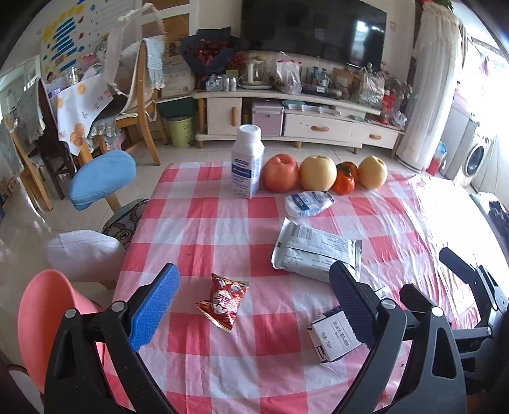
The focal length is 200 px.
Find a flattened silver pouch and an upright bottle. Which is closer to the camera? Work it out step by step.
Flattened silver pouch: pixel (313, 251), depth ≈ 27.2 cm
Upright bottle: pixel (247, 162), depth ≈ 32.5 cm
Compare the depths: 27.2 < 32.5
Closer: flattened silver pouch
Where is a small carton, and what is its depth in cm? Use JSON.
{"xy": [333, 337], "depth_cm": 17.6}
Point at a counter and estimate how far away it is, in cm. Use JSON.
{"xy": [197, 204], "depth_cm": 36.4}
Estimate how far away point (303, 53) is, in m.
1.118
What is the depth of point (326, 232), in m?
0.304
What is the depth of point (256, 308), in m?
0.233
